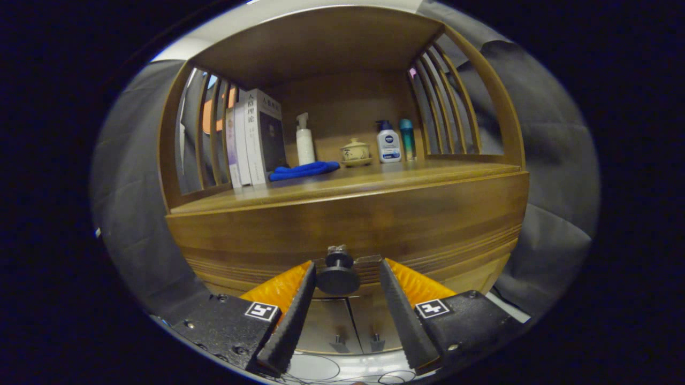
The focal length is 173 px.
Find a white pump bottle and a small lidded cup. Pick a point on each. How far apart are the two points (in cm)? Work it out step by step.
White pump bottle: at (304, 140), depth ~ 47.0 cm
Small lidded cup: at (354, 152), depth ~ 47.1 cm
Gap in the image plane ~ 15.2 cm
Depth gap = 47.1 - 47.0 = 0.1 cm
Distance = sqrt(gap in the image plane**2 + depth gap**2) = sqrt(15.2**2 + 0.1**2) = 15.2 cm
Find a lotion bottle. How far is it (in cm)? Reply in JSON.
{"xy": [388, 143], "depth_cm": 49.1}
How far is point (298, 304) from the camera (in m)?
0.078
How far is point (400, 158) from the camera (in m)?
0.505
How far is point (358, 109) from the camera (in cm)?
51.4
